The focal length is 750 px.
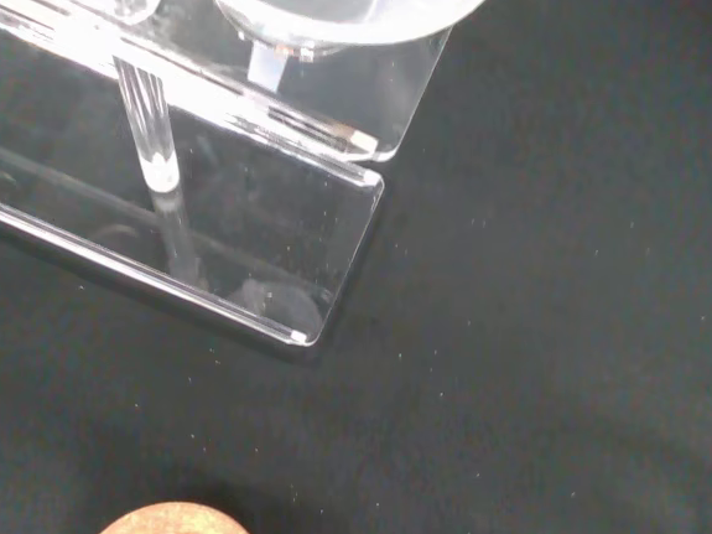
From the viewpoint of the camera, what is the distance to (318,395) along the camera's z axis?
0.349m

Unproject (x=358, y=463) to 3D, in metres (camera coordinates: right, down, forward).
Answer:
(0.001, 0.089, 0.342)

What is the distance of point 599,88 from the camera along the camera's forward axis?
1.399 feet

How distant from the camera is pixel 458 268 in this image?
38.0 centimetres

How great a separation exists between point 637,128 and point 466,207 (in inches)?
4.41

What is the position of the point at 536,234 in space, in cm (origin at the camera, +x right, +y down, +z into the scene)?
(9.3, -1.7, 39.2)

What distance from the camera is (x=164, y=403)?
339mm

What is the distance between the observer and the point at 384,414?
351 mm

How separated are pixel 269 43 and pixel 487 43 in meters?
0.254

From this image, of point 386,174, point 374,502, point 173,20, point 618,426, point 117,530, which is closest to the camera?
point 173,20

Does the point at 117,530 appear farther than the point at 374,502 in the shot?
No

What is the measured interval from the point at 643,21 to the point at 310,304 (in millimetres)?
261

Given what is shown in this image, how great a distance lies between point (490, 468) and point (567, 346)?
2.88 inches

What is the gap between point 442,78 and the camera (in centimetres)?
41.5

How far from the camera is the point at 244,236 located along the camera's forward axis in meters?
0.368

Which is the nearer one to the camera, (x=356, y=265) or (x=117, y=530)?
(x=117, y=530)

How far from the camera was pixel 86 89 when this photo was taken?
38.2 cm

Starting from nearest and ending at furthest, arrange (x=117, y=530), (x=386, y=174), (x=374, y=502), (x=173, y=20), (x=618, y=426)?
(x=173, y=20)
(x=117, y=530)
(x=374, y=502)
(x=618, y=426)
(x=386, y=174)

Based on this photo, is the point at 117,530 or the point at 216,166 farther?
the point at 216,166

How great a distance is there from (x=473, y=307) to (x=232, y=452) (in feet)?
0.442

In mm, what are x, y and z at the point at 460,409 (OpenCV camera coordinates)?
(49, 67, 356)

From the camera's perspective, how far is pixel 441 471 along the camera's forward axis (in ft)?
1.135

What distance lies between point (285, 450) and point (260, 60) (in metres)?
0.196
